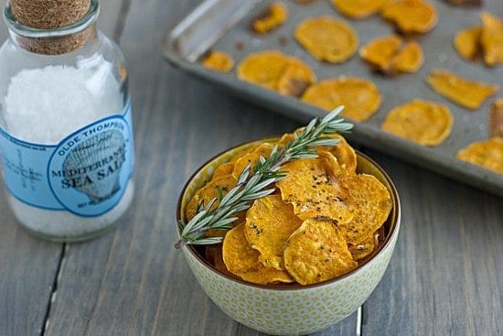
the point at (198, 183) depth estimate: 673 millimeters
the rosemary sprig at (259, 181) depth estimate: 629 millimeters
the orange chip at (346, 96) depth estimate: 827 millimeters
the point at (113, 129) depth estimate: 693 millimeters
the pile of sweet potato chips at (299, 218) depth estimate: 622 millimeters
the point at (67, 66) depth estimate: 682 millimeters
